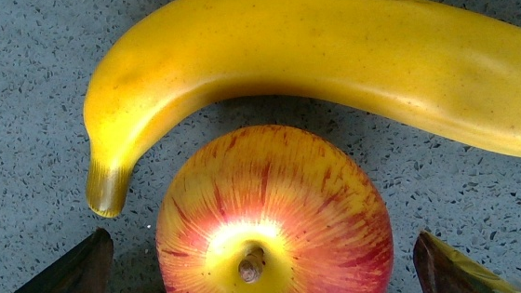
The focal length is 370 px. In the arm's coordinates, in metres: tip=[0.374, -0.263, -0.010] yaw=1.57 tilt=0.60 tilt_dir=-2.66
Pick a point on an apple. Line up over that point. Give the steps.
Apple: pixel (274, 242)
Spot straight below the gripper: (257, 242)
Offset right in the picture ≈ 0.005 m
Offset up in the picture ≈ 0.001 m
Picture right, in the arm's axes = (cos(yaw), sin(yaw)) = (cos(1.57), sin(1.57)) = (0.001, 1.000)
Picture up, in the arm's axes = (-sin(yaw), cos(yaw)) = (-1.000, 0.001)
Move = offset right × picture right + offset up × picture up = 0.005 × (0.001, 1.000) + 0.001 × (-1.000, 0.001) = (-0.001, 0.005) m
Target = tip + move = (0.374, -0.263) + (-0.001, 0.005) = (0.373, -0.258) m
Length of the move = √((-0.001)² + 0.005²) = 0.005 m
Lined up before moving (within 0.02 m)? 0.005 < 0.02, so yes
